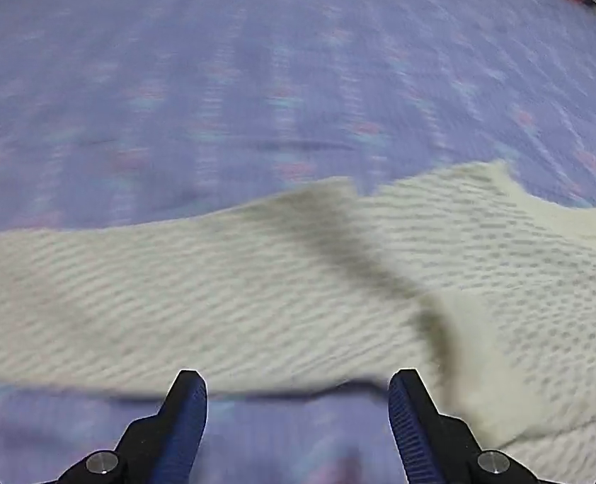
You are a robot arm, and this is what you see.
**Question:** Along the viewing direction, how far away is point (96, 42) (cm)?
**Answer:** 37.0

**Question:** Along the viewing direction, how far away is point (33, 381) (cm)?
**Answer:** 15.7

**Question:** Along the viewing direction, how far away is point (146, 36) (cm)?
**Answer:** 37.6

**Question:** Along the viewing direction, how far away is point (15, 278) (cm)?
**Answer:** 18.5

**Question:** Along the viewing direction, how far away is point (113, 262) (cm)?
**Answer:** 19.8

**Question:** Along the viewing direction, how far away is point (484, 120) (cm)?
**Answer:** 30.4

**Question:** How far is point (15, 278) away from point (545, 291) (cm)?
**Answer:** 27.0

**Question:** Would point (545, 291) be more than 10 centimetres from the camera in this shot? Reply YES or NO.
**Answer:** YES.

